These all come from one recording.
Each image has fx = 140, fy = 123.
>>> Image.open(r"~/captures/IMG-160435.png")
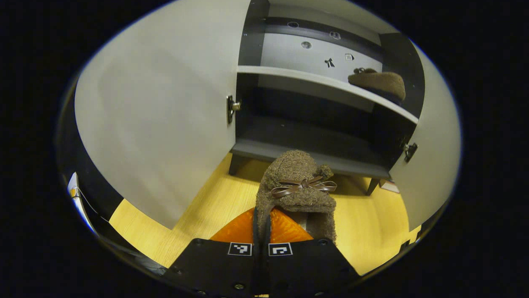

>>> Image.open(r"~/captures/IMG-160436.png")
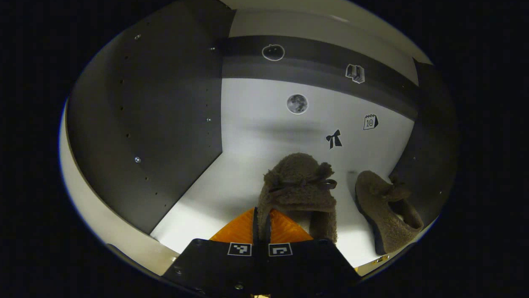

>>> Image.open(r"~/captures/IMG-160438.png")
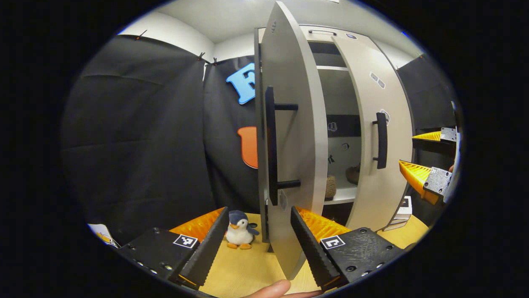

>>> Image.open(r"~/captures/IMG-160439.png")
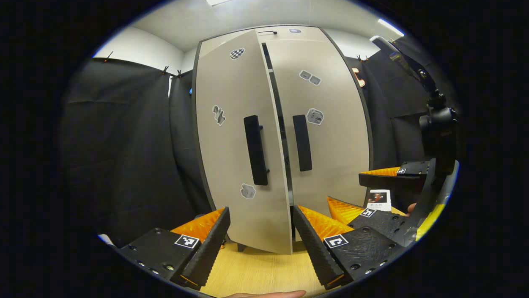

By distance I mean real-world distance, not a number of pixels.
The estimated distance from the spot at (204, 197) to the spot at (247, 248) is 0.695 m.
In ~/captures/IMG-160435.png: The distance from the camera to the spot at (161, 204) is 0.107 m.
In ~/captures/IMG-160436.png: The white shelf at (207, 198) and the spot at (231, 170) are 0.090 m apart.
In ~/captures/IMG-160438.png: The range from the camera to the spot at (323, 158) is 0.130 m.
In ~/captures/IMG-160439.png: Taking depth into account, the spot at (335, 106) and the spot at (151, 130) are 1.109 m apart.
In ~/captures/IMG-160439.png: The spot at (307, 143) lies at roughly 0.331 m from the camera.
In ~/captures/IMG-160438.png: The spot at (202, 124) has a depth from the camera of 0.959 m.
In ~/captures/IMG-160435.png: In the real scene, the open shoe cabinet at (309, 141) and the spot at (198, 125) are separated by 0.291 m, point to point.
